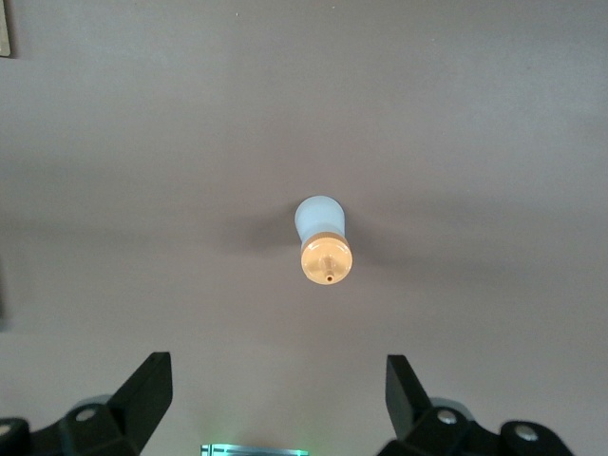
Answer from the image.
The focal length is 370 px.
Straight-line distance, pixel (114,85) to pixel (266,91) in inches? 7.7in.
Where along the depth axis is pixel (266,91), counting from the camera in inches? 18.7in.
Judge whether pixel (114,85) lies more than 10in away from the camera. Yes.
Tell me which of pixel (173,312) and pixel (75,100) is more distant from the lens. Pixel (173,312).
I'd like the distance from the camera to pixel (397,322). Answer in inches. 22.9in.
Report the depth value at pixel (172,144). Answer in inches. 19.4in.
